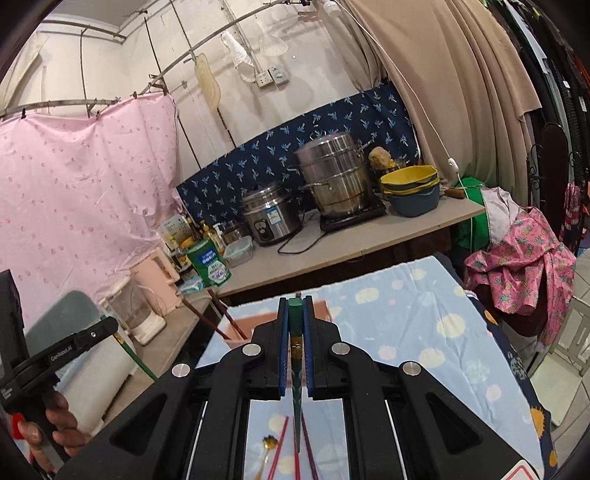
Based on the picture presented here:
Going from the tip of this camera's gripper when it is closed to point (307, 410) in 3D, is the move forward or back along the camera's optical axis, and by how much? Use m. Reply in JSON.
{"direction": "forward", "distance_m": 0.197}

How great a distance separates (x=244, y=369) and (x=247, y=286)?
2.556 ft

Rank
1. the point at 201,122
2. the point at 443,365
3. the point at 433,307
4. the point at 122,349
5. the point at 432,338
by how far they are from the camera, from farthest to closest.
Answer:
1. the point at 201,122
2. the point at 122,349
3. the point at 433,307
4. the point at 432,338
5. the point at 443,365

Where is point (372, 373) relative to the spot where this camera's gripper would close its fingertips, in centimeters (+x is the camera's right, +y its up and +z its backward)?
(2.3, -0.3, 6.7)

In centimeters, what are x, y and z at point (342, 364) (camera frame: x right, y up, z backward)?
(1.6, -4.0, -7.0)

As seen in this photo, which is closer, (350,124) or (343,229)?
(343,229)

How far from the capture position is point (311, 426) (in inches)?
11.58

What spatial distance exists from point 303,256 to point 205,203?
0.86 m

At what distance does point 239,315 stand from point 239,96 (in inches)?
48.46

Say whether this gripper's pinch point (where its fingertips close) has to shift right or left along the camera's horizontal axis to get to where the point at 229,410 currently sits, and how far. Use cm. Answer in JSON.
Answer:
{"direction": "left", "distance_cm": 1.9}

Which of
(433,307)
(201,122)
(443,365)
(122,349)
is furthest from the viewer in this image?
(201,122)

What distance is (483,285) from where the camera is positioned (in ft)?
2.20

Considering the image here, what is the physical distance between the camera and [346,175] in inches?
32.46

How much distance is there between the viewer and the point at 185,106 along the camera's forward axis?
116.8cm

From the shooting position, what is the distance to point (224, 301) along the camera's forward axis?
874 millimetres

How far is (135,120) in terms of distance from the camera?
0.92m

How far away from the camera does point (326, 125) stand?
107.3 cm

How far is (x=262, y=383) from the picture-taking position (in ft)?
0.21

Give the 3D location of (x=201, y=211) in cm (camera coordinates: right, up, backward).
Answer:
(-61.9, 24.0, -138.9)

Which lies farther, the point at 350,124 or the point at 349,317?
the point at 350,124

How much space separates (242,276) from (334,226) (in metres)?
0.43

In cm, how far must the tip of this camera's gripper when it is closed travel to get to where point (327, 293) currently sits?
50.8

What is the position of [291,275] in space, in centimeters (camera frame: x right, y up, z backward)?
(-1.7, -9.2, -77.8)

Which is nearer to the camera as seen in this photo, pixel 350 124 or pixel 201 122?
pixel 350 124

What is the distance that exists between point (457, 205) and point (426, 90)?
60.4cm

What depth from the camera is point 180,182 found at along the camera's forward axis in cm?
135.4

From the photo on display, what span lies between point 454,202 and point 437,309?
54.2 cm
